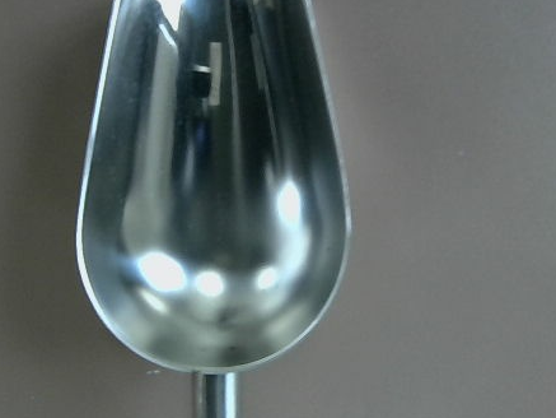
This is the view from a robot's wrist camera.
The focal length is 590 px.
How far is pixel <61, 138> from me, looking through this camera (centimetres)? 24.0 centimetres
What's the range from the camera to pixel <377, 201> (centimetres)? 23.9 centimetres
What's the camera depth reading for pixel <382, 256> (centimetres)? 24.4 centimetres
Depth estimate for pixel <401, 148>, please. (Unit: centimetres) 23.4 centimetres
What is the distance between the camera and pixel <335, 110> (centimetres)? 23.2 centimetres
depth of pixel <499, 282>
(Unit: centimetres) 24.4 centimetres
